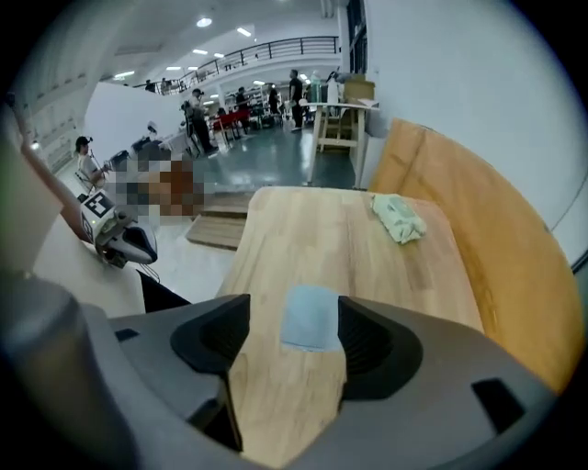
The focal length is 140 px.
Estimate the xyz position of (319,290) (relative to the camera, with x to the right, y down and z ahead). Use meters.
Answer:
(0.059, 0.129, 0.283)

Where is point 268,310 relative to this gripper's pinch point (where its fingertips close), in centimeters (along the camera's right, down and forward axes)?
(-4.2, 11.3, 15.6)

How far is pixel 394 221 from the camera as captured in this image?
327 mm

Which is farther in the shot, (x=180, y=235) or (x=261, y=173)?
(x=261, y=173)

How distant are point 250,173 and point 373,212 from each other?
6.606ft

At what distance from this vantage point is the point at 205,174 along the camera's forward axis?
2.211 metres

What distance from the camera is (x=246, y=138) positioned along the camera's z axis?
359.7 centimetres

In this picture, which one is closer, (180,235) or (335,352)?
(335,352)

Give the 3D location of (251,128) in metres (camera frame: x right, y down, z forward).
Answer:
(-1.391, -3.519, 3.984)

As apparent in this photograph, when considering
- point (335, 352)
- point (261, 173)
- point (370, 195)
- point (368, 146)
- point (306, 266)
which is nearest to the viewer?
point (335, 352)

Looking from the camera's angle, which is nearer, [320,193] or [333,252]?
[333,252]

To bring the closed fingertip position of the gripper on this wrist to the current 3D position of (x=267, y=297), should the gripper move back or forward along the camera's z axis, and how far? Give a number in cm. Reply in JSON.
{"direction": "forward", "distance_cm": 17.4}

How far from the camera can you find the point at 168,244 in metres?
1.398

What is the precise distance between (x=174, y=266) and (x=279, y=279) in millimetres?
1540

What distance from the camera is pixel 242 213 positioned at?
138.2 centimetres

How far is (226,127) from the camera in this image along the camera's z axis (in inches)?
122.15

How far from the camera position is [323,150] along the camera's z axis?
208.7cm

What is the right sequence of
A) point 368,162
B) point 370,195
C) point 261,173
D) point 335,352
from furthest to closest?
point 261,173 → point 368,162 → point 370,195 → point 335,352

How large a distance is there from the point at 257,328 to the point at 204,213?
5.450 feet

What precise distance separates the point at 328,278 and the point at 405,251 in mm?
238

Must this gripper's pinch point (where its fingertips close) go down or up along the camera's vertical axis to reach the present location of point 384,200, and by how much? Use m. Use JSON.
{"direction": "up", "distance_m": 0.146}

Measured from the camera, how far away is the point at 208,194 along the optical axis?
1708 millimetres

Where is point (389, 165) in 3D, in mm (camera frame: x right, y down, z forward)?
(698, -471, 823)

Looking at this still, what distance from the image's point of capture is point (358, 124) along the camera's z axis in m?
0.887

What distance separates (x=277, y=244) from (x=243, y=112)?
14.873ft

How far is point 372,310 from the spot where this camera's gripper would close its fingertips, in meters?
0.069

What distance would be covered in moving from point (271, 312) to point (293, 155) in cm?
254.6
